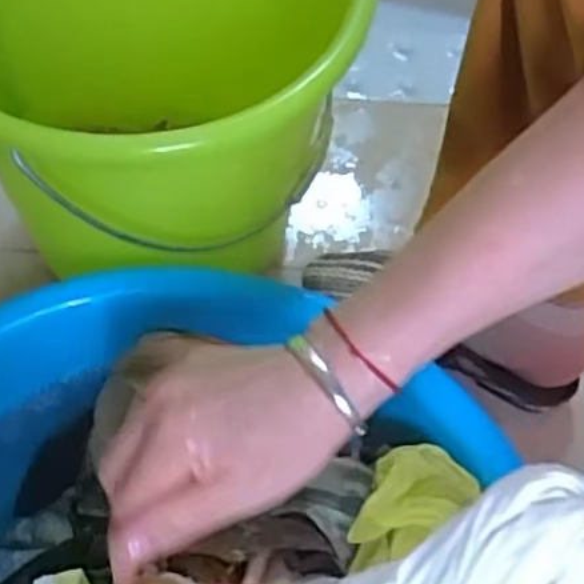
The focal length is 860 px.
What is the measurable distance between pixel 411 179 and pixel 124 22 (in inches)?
13.02

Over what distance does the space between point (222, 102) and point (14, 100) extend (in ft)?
0.611

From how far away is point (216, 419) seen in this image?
14.83 inches

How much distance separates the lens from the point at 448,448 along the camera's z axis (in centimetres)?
56.4

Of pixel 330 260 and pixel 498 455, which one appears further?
pixel 330 260

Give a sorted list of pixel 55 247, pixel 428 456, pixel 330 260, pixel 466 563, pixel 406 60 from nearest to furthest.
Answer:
1. pixel 466 563
2. pixel 428 456
3. pixel 55 247
4. pixel 330 260
5. pixel 406 60

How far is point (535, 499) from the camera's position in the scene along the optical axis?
0.344 meters

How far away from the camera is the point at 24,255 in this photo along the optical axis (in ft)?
2.608

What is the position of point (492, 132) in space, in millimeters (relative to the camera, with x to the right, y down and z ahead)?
(114, -93, 503)

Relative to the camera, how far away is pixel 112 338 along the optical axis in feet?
2.019

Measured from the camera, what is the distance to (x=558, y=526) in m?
0.331

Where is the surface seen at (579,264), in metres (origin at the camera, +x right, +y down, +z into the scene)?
(0.122, -0.013, 0.383)

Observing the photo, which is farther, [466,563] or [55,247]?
[55,247]

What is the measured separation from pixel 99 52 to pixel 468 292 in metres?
0.454

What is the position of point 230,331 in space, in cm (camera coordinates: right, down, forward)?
(-4.6, 2.8, 62.4)

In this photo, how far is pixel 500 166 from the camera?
38.1 cm

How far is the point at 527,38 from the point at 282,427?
239mm

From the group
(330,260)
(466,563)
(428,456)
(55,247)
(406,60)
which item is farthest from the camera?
(406,60)

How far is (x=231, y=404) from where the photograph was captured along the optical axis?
38.0cm

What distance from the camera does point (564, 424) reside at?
30.28 inches

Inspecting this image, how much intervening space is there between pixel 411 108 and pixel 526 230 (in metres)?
0.573

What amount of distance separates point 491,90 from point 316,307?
0.202 meters
